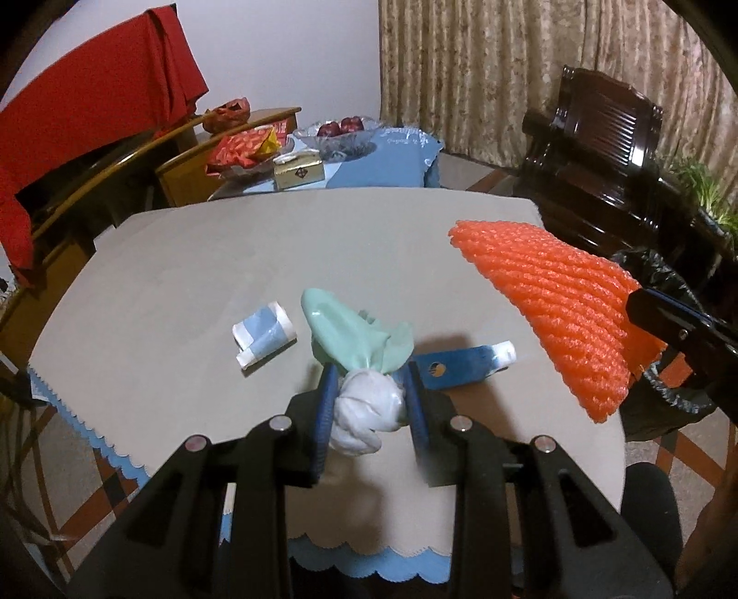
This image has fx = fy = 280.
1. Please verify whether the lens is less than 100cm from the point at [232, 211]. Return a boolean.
true
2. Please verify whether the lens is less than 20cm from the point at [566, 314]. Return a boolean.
true
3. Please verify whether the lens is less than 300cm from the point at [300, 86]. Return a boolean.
true
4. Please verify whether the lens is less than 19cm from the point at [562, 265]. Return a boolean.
true
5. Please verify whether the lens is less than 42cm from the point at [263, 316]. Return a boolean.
true
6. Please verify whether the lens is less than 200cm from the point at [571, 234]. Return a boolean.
true
